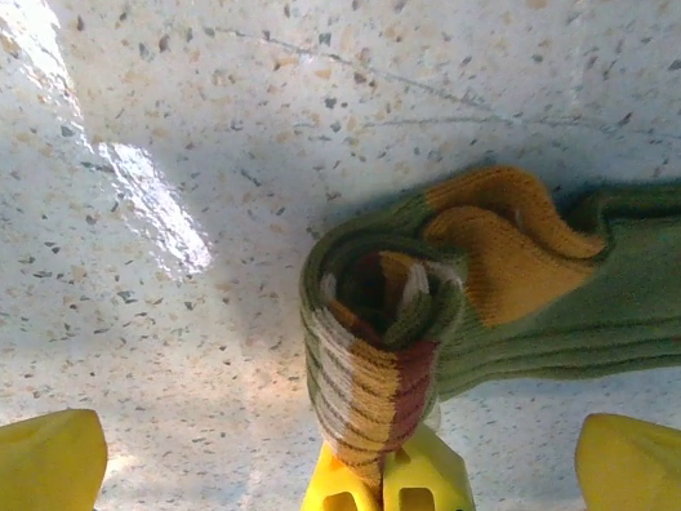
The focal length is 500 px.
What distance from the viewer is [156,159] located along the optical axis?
4.50 inches

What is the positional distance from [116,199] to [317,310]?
0.056m

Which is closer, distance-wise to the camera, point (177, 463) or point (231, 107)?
point (231, 107)

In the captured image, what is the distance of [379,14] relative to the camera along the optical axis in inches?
3.97

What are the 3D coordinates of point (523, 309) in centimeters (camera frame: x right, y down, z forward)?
(5.3, 1.6, 14.7)

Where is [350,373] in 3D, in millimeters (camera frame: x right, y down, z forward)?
(2, 27, 114)

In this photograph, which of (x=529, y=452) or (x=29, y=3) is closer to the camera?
(x=29, y=3)

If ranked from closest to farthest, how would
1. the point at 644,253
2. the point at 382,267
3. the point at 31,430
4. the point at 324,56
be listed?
1. the point at 31,430
2. the point at 324,56
3. the point at 382,267
4. the point at 644,253

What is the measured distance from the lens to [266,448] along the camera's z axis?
0.214 m

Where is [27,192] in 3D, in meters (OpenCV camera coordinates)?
(-0.073, -0.015, 0.115)

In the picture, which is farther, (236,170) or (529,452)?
(529,452)

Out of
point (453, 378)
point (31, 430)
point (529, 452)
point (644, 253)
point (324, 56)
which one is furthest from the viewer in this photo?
point (529, 452)

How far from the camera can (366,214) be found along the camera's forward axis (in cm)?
13.4

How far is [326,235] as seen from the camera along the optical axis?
5.12 inches

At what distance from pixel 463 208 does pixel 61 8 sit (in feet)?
0.321

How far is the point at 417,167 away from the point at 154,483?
0.610 feet

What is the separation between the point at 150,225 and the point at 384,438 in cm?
8.0

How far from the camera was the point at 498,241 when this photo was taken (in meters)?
0.131

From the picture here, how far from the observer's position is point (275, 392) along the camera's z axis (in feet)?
0.611

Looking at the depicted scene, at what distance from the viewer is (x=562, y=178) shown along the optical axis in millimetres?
138

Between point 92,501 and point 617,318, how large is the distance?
0.553ft

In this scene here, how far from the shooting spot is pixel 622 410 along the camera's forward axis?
243 mm
